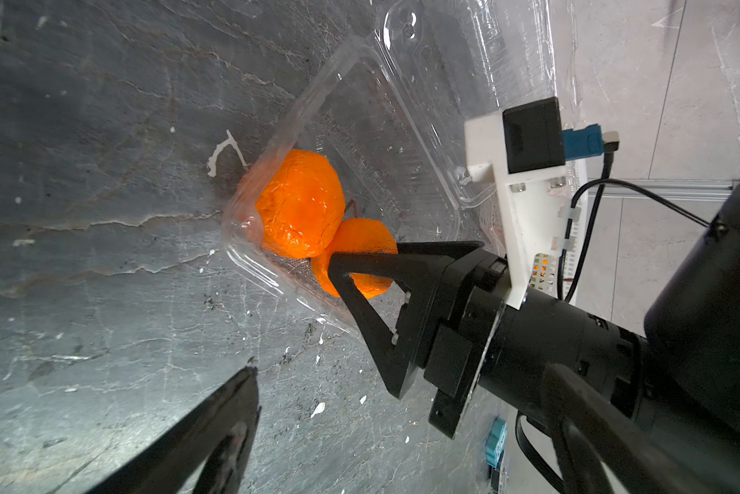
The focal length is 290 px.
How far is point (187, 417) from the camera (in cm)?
7.1
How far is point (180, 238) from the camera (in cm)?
14.5
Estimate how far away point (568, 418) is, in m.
0.083
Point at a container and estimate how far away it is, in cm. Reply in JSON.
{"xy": [397, 145], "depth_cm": 27.5}
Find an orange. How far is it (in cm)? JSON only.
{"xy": [298, 205], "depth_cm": 15.0}
